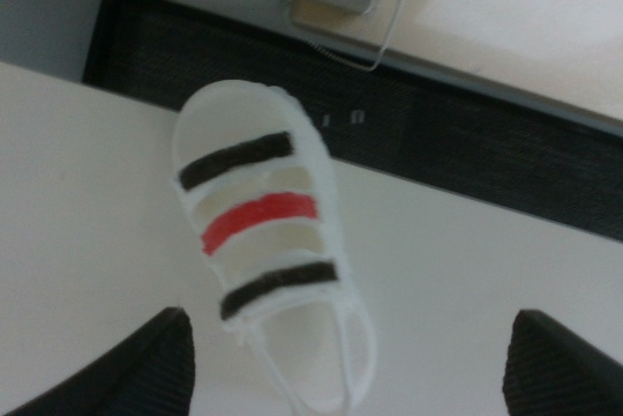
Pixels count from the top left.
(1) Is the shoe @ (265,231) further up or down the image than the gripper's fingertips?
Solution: Up.
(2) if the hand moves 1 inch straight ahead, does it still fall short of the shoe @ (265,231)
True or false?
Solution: True.
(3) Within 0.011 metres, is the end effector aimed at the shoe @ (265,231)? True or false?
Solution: False.
